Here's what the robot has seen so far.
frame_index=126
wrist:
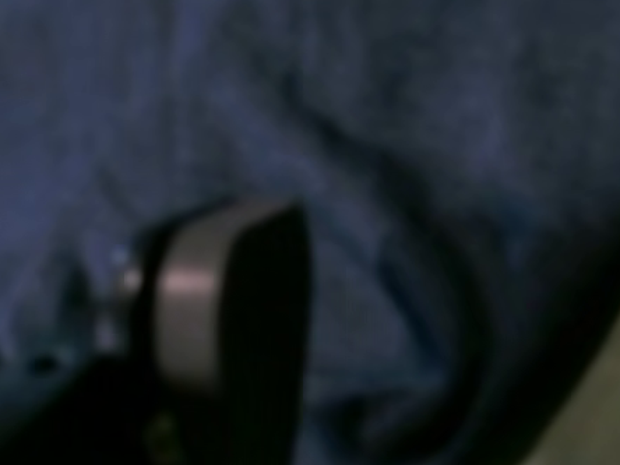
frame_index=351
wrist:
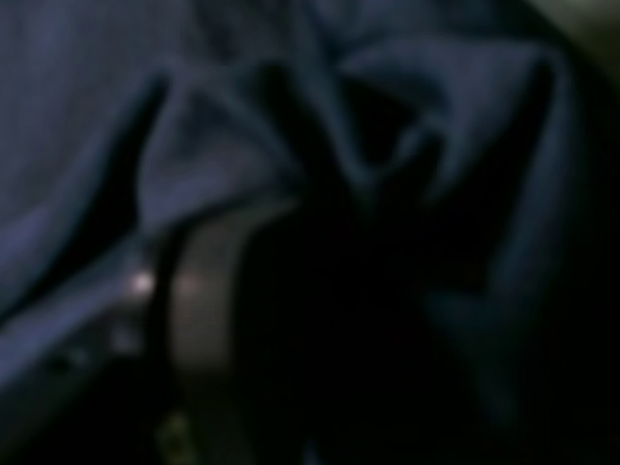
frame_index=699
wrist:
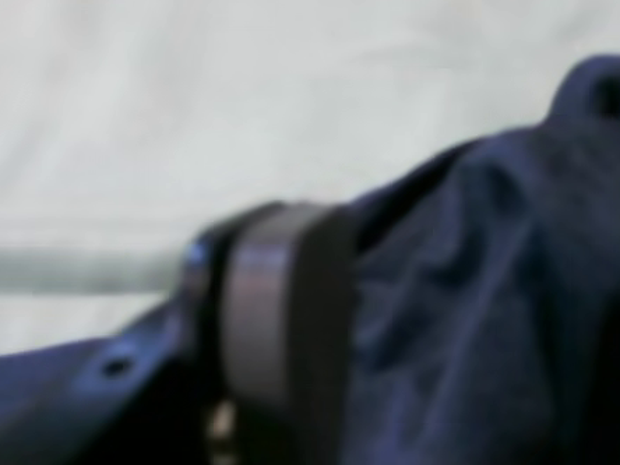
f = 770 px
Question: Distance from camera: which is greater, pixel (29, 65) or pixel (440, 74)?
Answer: pixel (29, 65)

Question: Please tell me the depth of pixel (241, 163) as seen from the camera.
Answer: 9.1 inches

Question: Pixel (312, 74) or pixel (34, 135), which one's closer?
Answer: pixel (312, 74)

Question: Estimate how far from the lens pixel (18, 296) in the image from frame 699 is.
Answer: 9.8 inches

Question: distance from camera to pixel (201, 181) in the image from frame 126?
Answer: 6.2 inches

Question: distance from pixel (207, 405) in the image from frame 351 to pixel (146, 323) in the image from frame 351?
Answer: 0.4 inches

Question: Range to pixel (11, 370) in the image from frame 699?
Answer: 8.7 inches

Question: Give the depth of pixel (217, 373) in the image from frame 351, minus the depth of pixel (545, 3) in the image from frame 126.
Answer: -1.5 inches

